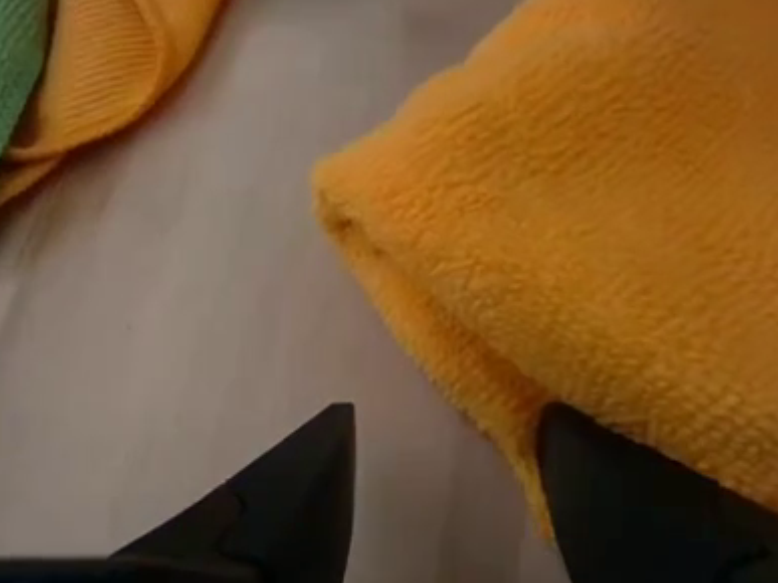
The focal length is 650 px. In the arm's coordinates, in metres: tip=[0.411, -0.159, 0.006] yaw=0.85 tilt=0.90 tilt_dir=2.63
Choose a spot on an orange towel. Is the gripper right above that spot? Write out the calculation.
Orange towel: at (139, 7)
Where the gripper would land: (469, 455)
Error right in the image ~ -0.082 m
Error up in the image ~ 0.130 m
Image right, in the arm's axes = (cos(yaw), sin(yaw)) = (cos(0.85), sin(0.85)) = (0.660, 0.751)
Image up, in the arm's axes = (-sin(yaw), cos(yaw)) = (-0.751, 0.660)
Move = error right * image right + error up * image up = -0.082 * (0.660, 0.751) + 0.130 * (-0.751, 0.660) = (-0.152, 0.024) m
Target = tip + move = (0.411, -0.159) + (-0.152, 0.024) = (0.259, -0.135) m
Length of the move = sqrt((-0.152)**2 + 0.024**2) = 0.154 m
Lined up (within 0.02 m)? 0.154 >= 0.02, so no
